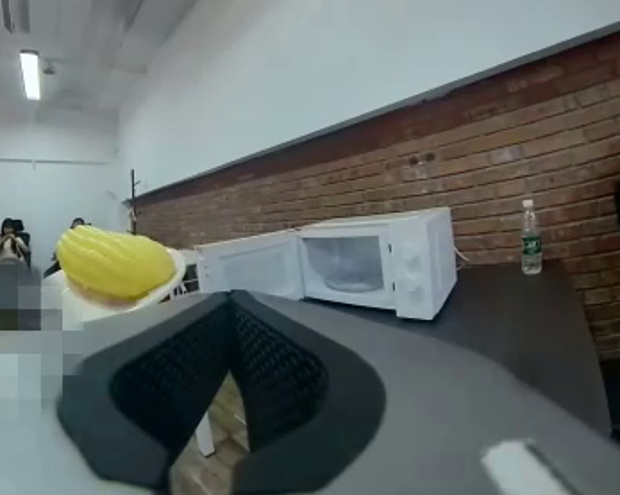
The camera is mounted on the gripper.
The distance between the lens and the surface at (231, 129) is 63.0 in.
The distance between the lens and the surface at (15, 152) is 94.0 in.
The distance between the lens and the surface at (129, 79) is 104.5 in.
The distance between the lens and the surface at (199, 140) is 74.3 in.
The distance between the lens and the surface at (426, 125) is 40.8 in.
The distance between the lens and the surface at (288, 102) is 49.9 in.
